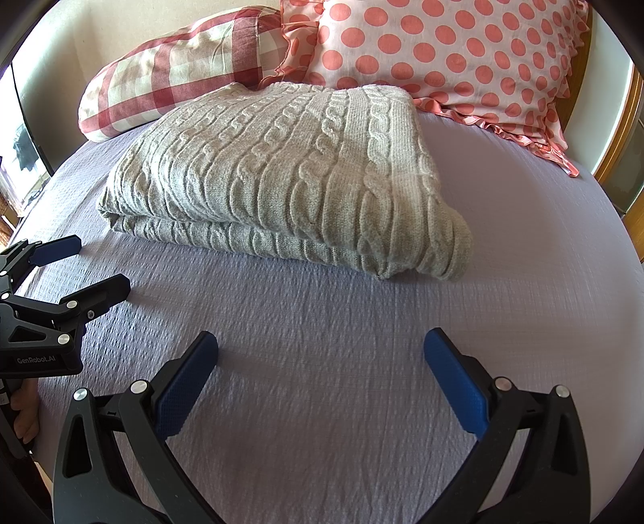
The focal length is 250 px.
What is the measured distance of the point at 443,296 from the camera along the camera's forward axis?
0.410ft

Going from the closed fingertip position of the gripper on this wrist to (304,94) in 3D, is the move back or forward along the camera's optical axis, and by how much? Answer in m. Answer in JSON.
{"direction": "forward", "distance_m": 0.052}

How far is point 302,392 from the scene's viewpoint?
0.099 m

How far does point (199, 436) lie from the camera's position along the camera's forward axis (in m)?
0.084

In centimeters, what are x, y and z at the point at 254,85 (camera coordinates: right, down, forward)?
(-9.0, -23.7, 26.1)

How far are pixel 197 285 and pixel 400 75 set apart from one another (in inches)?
12.27

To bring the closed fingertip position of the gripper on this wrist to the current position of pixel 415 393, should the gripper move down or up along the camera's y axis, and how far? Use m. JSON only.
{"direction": "down", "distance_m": 0.024}

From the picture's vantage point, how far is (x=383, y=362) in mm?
107

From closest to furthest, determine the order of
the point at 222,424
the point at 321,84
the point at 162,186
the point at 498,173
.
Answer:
the point at 222,424 < the point at 162,186 < the point at 498,173 < the point at 321,84

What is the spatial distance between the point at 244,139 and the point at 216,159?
0.96 inches

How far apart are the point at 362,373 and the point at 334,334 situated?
0.023m

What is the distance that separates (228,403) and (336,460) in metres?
0.055

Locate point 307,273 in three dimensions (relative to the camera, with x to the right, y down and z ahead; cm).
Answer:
(-0.8, 0.6, 13.4)

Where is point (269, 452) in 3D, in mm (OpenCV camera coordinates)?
(-23, 83, 83)

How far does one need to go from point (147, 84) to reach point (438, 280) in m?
0.421

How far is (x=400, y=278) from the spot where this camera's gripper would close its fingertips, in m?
0.050

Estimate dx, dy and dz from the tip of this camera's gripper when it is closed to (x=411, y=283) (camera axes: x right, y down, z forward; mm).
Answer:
(48, -25, 1)

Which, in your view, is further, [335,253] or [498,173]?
[498,173]

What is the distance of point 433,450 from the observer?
0.080 metres

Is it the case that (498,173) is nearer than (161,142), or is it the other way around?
(161,142)

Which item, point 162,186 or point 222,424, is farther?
point 162,186

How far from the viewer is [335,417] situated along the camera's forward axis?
0.305ft

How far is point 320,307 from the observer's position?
0.403ft

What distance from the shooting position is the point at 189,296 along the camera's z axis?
125 mm

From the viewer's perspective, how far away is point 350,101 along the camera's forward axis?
14.8 cm

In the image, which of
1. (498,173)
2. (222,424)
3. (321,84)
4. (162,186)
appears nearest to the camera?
(222,424)

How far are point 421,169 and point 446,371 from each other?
8.9cm
